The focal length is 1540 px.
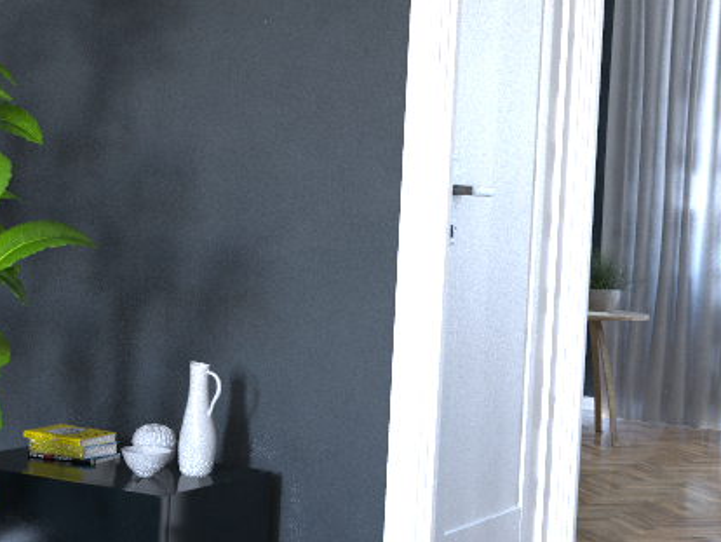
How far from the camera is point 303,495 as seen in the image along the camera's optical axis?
3826 mm

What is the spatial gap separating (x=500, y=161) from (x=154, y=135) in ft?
3.01

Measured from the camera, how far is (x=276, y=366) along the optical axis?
3.86 meters

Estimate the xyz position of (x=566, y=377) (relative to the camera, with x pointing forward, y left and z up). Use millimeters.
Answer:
(4462, -594, -306)

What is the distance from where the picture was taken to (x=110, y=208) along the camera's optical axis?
411 cm

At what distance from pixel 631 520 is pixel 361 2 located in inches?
97.4

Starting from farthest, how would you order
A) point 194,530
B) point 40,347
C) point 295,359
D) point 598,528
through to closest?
point 598,528 → point 40,347 → point 295,359 → point 194,530

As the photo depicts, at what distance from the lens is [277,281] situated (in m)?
3.86

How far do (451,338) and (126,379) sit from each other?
2.90 feet

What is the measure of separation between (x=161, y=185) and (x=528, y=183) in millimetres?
1013

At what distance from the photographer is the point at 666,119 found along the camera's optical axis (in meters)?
8.08

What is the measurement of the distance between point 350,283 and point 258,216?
1.03 ft

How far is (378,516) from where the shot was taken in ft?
12.2

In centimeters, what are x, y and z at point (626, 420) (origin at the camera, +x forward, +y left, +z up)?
(818, -140, -79)

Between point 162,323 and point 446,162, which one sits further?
point 162,323

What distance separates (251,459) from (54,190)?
94 centimetres

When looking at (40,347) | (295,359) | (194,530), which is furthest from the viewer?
(40,347)

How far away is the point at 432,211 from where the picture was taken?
3620 millimetres

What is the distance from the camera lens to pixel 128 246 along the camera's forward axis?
4.09 metres

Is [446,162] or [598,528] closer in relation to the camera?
[446,162]

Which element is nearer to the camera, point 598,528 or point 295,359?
point 295,359

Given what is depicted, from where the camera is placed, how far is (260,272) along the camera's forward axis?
3885 millimetres

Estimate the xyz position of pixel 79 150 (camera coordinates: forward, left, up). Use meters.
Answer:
(4.16, 0.76, 0.32)
